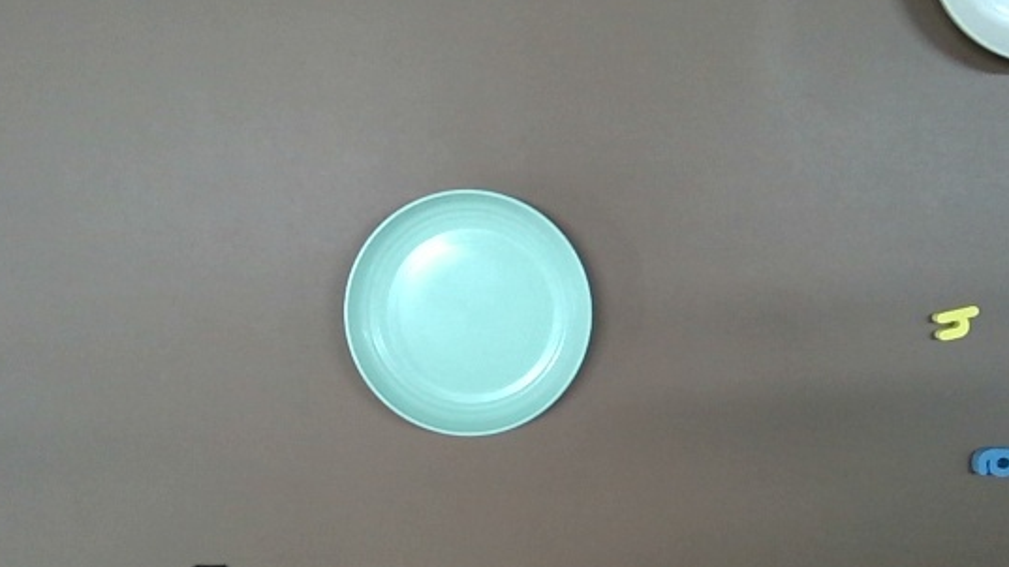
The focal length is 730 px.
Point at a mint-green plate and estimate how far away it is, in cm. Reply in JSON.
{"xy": [468, 297], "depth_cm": 60.6}
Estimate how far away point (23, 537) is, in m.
0.656
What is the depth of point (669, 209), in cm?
59.6
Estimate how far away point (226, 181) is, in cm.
60.8
